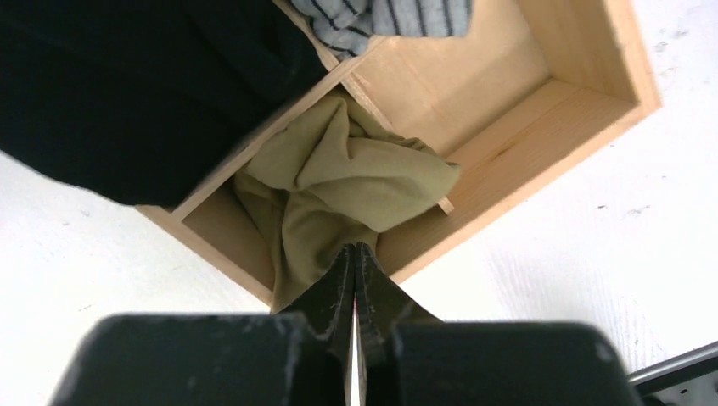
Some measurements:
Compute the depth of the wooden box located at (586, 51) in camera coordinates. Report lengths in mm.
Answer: 132 mm
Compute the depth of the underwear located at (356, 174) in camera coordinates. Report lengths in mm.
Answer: 117 mm
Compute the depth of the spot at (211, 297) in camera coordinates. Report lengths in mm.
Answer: 211 mm
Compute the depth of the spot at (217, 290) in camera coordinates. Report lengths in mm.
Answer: 209 mm
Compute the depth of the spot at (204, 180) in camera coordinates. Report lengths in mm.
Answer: 124 mm
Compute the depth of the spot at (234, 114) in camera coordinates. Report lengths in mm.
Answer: 112 mm
